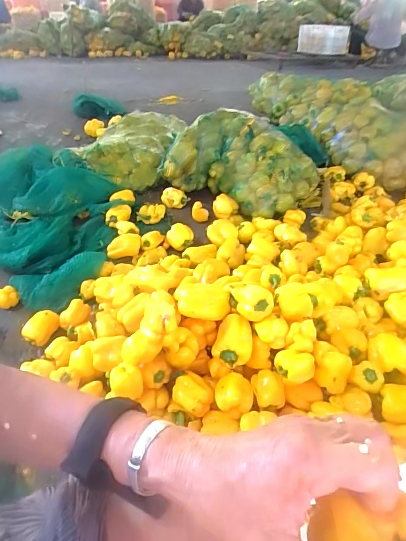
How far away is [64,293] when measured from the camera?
3.560 feet

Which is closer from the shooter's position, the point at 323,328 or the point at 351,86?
the point at 323,328

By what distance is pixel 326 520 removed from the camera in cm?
21.5

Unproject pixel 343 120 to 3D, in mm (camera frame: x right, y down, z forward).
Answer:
(711, -759, 1783)

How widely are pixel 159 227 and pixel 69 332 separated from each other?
0.57 metres

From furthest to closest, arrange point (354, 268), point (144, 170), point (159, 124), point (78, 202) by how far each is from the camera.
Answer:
1. point (159, 124)
2. point (144, 170)
3. point (78, 202)
4. point (354, 268)

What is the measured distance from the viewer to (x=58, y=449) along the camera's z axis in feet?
0.92

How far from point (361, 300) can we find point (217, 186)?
2.577 feet

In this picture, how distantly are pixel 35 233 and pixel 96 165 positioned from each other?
1.464ft

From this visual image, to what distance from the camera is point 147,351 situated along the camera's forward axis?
0.79m

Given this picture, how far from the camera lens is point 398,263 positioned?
3.623ft

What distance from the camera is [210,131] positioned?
1.48 m

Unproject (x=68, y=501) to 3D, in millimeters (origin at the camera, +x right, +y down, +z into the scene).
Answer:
(-116, 200, 329)

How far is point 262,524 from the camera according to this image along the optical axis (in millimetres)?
197

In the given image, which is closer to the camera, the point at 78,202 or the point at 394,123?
the point at 78,202

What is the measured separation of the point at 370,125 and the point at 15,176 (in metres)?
1.69

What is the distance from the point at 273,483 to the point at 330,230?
1264mm

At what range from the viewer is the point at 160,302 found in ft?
2.69

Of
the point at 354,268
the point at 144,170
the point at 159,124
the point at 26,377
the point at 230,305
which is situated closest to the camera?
the point at 26,377

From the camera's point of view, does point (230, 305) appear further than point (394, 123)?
No

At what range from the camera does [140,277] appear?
0.94 metres

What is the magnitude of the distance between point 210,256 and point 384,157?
1.00 meters

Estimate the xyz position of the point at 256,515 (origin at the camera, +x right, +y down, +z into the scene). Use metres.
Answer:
(0.029, 0.130, 0.199)
